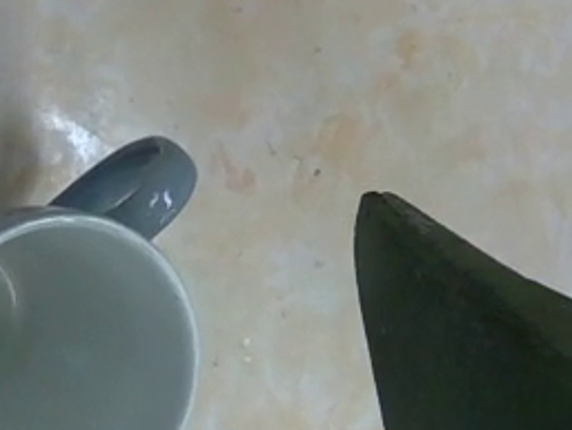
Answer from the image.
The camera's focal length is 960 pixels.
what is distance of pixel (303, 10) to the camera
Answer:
around 34.5 centimetres
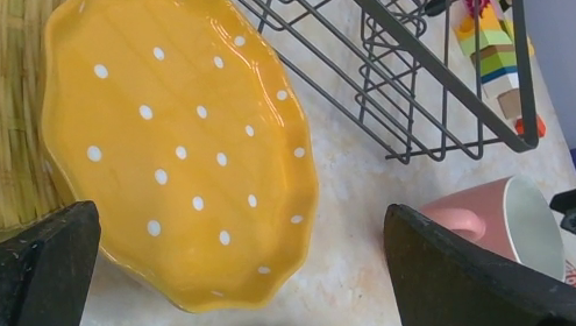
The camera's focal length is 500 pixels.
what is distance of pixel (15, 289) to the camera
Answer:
around 9.1 centimetres
